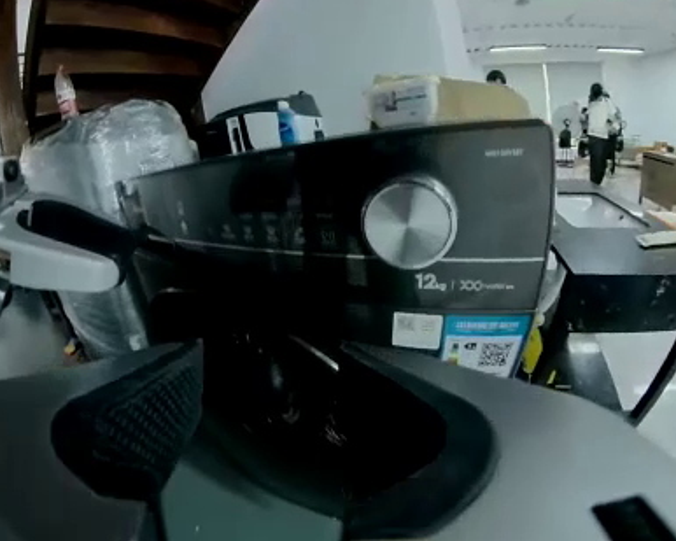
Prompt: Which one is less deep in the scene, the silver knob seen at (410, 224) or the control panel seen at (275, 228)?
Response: the silver knob

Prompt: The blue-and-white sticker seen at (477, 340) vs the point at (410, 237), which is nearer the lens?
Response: the point at (410, 237)

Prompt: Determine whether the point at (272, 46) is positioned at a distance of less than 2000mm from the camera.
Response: yes

